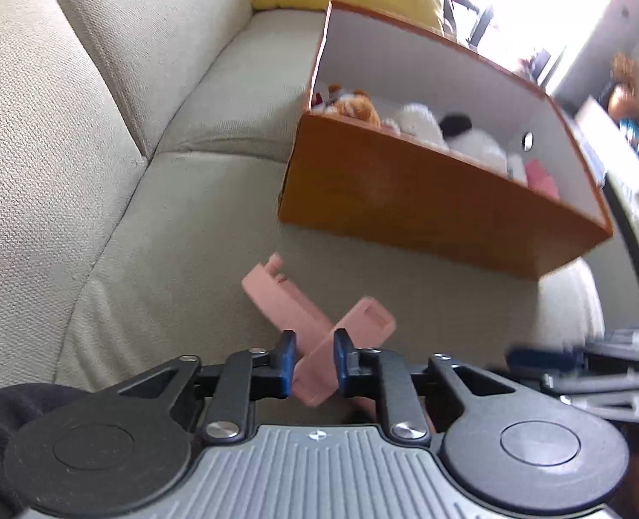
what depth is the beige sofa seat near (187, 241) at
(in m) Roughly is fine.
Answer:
0.23 metres
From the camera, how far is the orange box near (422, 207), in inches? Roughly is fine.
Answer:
9 inches
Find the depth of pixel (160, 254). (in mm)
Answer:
217 millimetres
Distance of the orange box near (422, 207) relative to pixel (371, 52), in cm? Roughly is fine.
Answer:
22 centimetres
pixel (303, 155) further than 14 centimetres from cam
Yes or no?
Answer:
yes
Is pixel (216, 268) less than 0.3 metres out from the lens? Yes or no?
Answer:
yes
